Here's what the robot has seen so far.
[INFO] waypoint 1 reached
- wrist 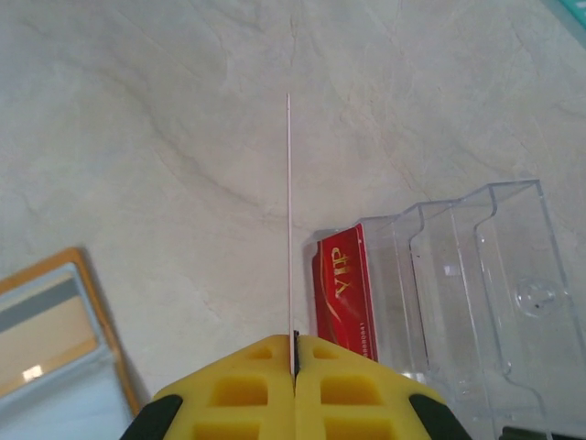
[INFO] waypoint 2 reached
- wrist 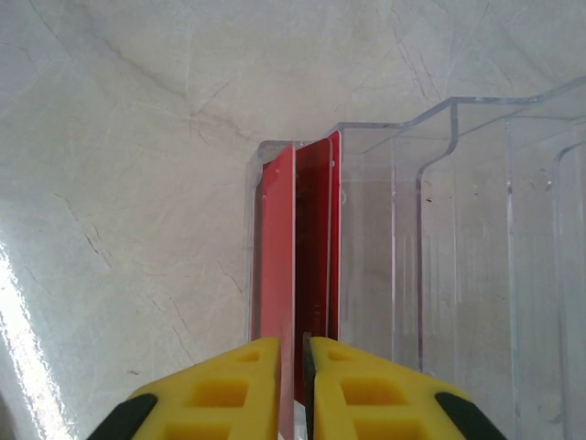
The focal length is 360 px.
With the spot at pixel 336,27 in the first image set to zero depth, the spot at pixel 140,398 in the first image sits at -84 mm.
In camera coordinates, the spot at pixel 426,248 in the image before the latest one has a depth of 252 mm.
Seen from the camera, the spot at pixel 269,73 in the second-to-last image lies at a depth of 289 mm.
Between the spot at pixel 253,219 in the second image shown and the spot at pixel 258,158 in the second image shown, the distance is 28 mm.
